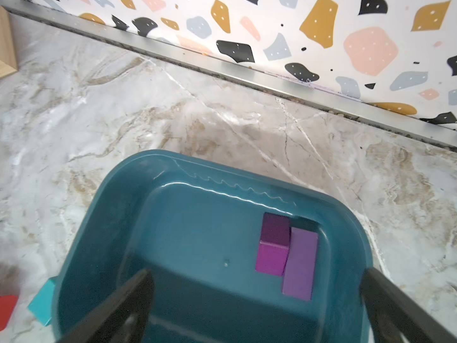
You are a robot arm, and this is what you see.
How far from the tips of my gripper is the purple brick seen at 297,284? Use cm. No need to be exact.
I estimate 14 cm.
How far in front of the end effector tip, along its axis, is the light blue block? Use cm. No need to be exact.
About 7 cm, forward only.
Along the approach axis only, how far from the fingertips to the purple cube seen at 274,243? Use cm. No need to be exact.
I'd say 9 cm.
teleop check: sideways distance from claw to the light blue block? Use cm. No need to be exact.
Roughly 22 cm left.
To grab the purple cube seen at 274,243, do I steer left or right?
right
